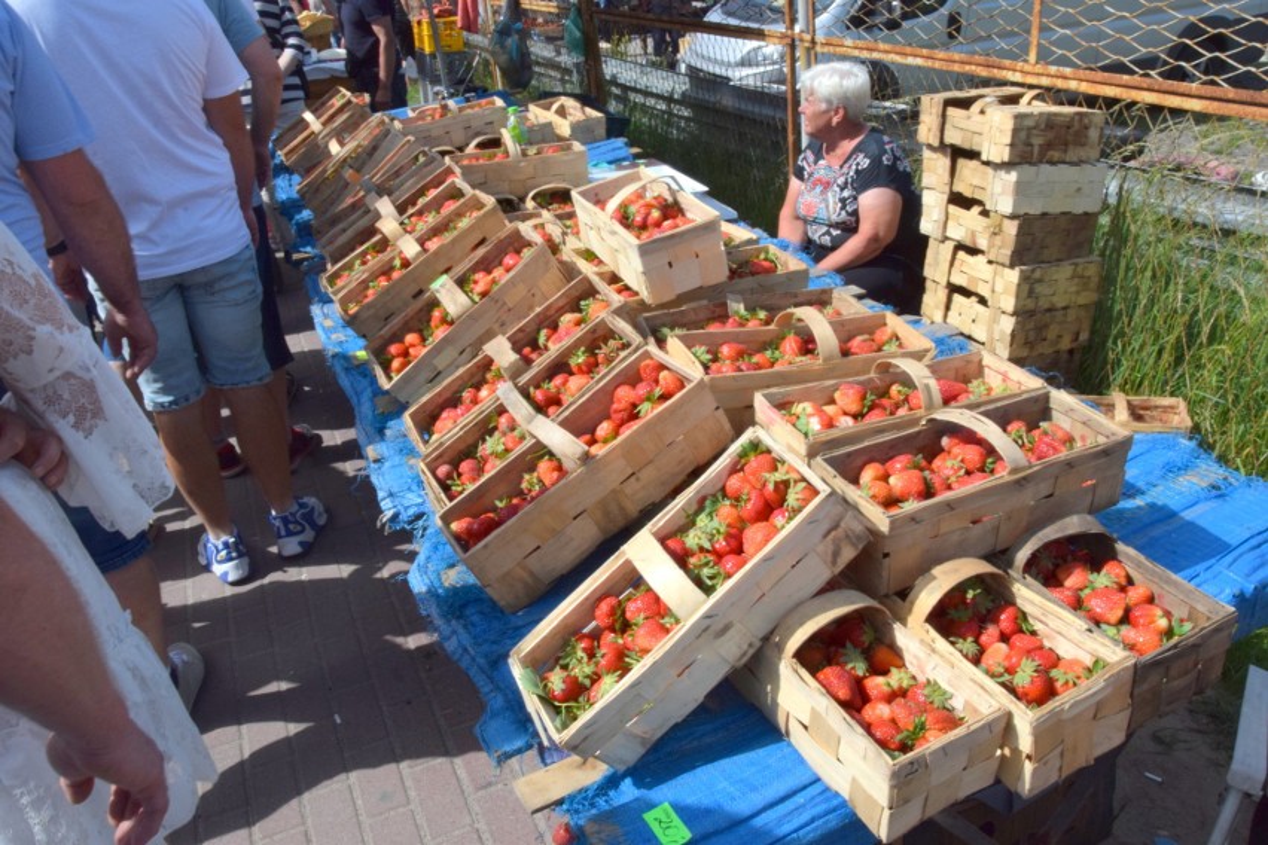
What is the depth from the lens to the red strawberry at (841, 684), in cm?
179.6
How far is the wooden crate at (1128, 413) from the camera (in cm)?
324.0
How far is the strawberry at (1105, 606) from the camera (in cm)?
195.5
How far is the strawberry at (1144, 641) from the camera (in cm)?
186.2
